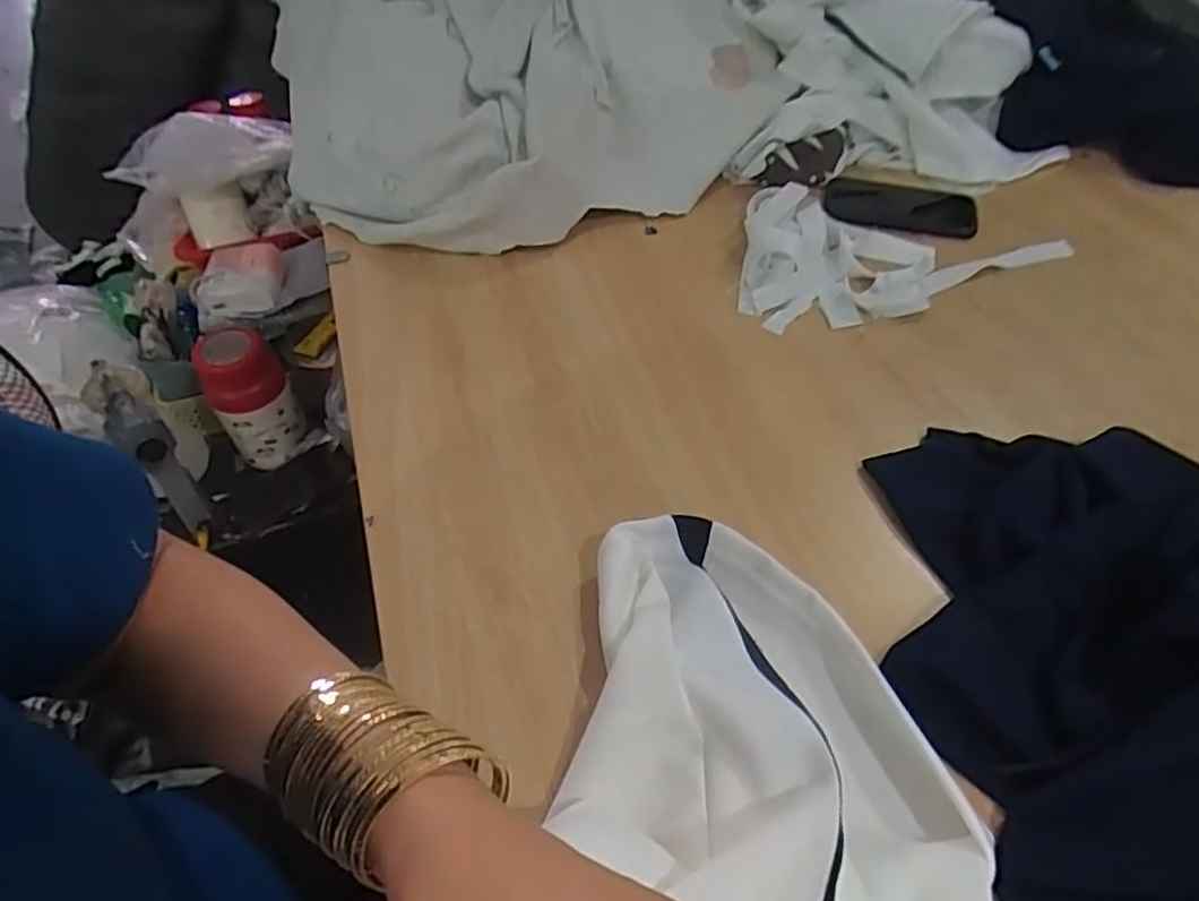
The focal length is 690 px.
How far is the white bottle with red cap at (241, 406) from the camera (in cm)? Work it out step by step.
Edges: (212, 330), (288, 461)
Actual size ≈ 20.4 cm
Size in pixels = √((288 − 212)² + (461 − 330)²) = 151 px
Depth = focal length × actual size / size in pixels = 690 × 20.4 / 151 = 93.2 cm
